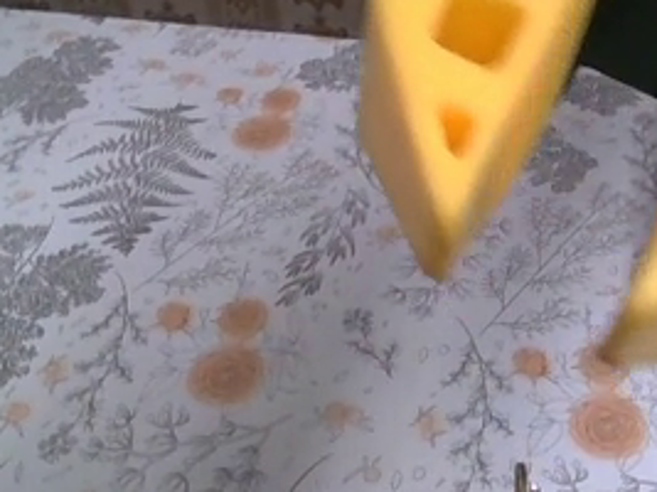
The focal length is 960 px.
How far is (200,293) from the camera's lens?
22.75 inches

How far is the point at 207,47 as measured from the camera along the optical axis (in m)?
0.783

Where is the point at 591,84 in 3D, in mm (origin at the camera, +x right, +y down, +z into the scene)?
(199, -122, 701)

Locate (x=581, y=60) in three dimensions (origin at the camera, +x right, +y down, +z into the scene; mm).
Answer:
(49, -36, 180)

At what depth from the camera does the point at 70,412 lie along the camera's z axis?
0.525 m

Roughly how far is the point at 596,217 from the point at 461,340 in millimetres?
134

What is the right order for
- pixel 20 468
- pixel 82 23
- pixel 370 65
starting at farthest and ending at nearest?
pixel 82 23 > pixel 20 468 > pixel 370 65

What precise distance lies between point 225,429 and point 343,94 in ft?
0.996

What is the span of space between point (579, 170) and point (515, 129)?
52.6 cm

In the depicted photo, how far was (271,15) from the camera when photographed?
86.3 centimetres

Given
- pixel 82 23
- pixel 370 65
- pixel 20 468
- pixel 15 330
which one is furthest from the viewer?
pixel 82 23

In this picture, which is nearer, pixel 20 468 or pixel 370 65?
pixel 370 65

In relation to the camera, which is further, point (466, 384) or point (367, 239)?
point (367, 239)

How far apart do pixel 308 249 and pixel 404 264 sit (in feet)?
0.198

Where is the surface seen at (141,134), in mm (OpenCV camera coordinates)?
(-128, -79, 702)

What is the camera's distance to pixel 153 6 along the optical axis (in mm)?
893

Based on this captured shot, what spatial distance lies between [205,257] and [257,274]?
3.7 cm

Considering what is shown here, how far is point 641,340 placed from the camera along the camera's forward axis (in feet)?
0.371

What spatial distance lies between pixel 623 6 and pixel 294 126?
0.532m

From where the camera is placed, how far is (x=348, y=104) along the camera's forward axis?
2.323 ft

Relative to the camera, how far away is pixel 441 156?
11.6cm

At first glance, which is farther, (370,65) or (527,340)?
(527,340)

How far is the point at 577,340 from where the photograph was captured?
52.0 cm
